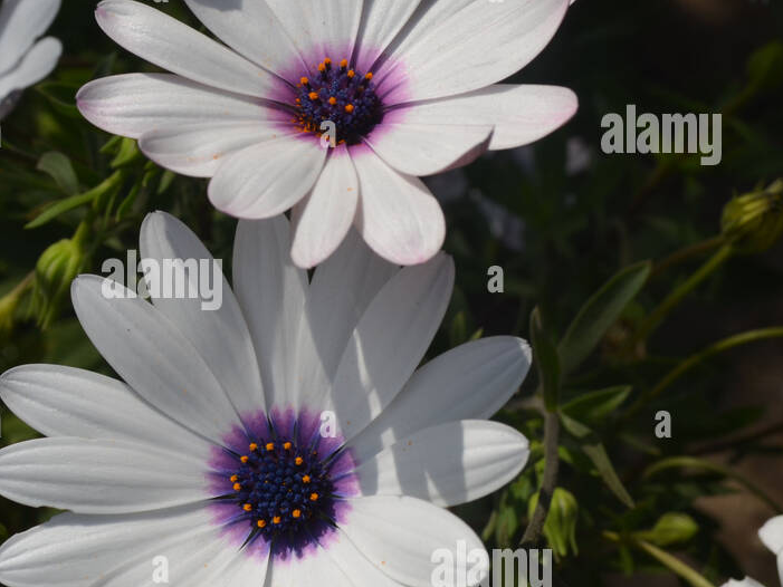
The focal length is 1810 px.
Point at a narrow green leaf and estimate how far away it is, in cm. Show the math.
Pixel: (601, 315)
Endpoints: (560, 371), (647, 261)
Size in the image = √((647 - 560)² + (371 - 261)²) = 140 px
Actual size ≈ 1.9 cm
Distance = focal length · actual size / size in the image = 1810 · 1.9 / 140 = 24.6 cm
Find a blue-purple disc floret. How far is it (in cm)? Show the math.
Pixel: (283, 482)
Endpoints: (271, 413), (296, 557)
Size in the image = √((296 - 271)² + (557 - 413)²) = 146 px
Actual size ≈ 1.8 cm
Distance = focal length · actual size / size in the image = 1810 · 1.8 / 146 = 22.3 cm
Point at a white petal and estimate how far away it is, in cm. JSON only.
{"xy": [87, 545], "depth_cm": 21.3}
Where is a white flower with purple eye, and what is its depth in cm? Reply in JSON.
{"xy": [259, 470], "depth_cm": 22.1}
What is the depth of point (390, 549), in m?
0.206
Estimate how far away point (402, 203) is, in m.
0.202
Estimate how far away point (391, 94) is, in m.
0.216
